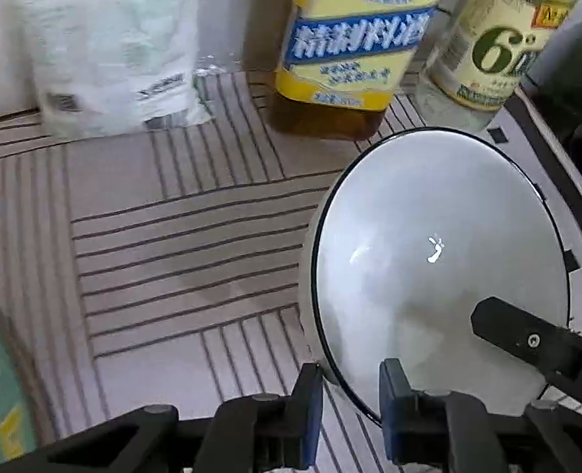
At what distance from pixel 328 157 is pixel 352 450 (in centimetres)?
17.7

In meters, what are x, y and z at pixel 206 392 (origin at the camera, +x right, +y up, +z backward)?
(-0.042, -0.074, -0.226)

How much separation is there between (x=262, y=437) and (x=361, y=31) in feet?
0.694

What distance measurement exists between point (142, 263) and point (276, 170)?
0.324ft

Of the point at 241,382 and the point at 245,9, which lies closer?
the point at 241,382

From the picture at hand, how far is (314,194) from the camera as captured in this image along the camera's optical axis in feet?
0.966

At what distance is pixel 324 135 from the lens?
12.31 inches

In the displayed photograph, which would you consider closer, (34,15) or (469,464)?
(469,464)

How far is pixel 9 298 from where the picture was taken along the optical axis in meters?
0.228

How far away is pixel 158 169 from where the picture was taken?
11.08 inches

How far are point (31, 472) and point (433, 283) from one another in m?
0.154

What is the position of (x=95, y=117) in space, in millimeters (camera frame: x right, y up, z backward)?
(-107, 65, -249)

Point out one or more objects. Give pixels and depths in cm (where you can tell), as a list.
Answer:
- yellow-labelled bottle (361,23): 23.4 cm
- striped counter mat (157,247): 25.8 cm
- white bowl (434,274): 18.4 cm
- clear vinegar bottle (513,30)
- white bag (117,23): 21.4 cm

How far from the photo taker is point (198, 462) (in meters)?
0.075

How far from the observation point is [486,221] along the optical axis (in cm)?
18.4

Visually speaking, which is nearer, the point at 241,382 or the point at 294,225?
the point at 241,382

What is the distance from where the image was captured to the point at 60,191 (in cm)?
26.3

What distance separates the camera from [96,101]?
0.784 ft
